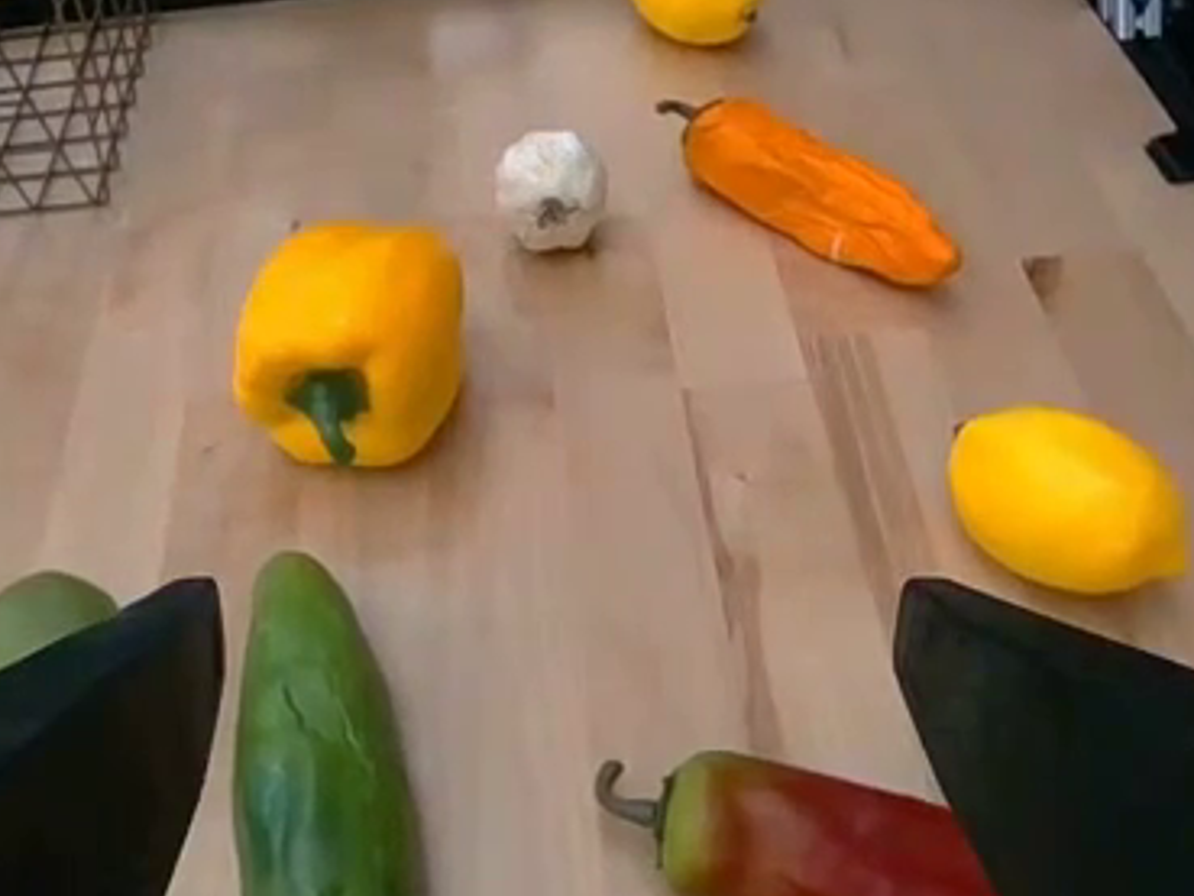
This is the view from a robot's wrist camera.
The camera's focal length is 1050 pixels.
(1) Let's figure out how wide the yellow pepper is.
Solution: 76 millimetres
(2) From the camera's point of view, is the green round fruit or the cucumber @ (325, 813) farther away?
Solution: the green round fruit
